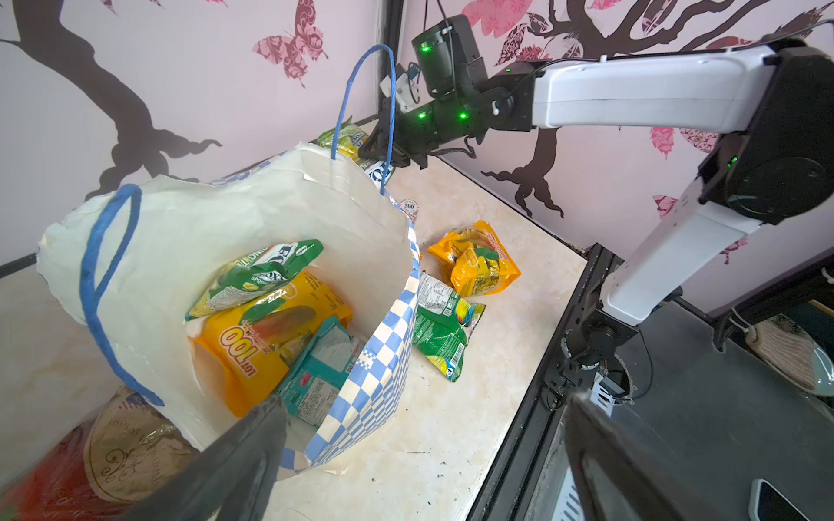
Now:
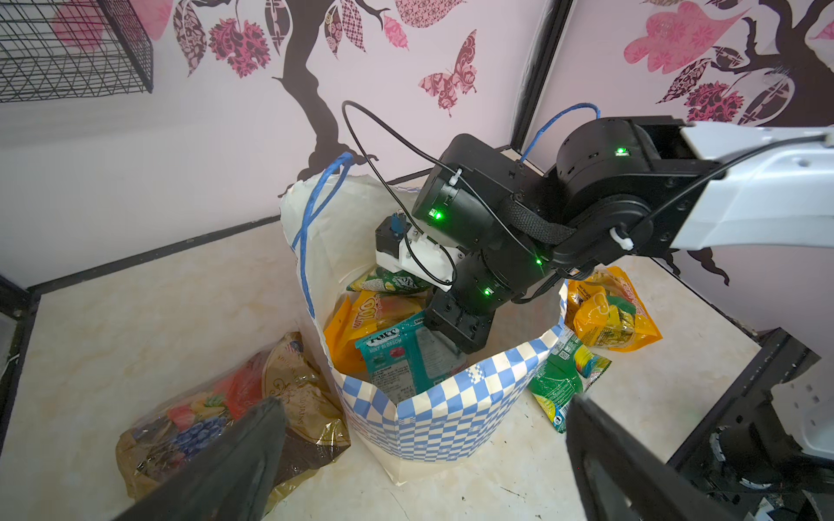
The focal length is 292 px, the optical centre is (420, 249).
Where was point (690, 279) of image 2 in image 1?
[538, 218]
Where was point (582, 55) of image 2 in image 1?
[426, 18]
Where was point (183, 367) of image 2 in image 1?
out of view
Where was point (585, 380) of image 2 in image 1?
[467, 329]
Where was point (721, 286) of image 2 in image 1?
[559, 219]
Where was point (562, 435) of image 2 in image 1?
[455, 383]
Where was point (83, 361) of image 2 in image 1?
out of view
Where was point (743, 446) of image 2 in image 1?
[579, 340]
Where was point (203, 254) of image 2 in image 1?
out of view
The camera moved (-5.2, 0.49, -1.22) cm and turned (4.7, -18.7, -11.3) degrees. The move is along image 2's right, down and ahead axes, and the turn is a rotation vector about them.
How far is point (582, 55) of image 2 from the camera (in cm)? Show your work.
Match in image 1: (426, 18)
Lens distortion: small, but non-square pixels can throw off triangulation
Estimated depth ≈ 73.1 cm
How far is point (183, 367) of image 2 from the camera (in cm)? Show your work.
Match in image 1: out of view, so can't triangulate
Estimated depth ≈ 45.0 cm
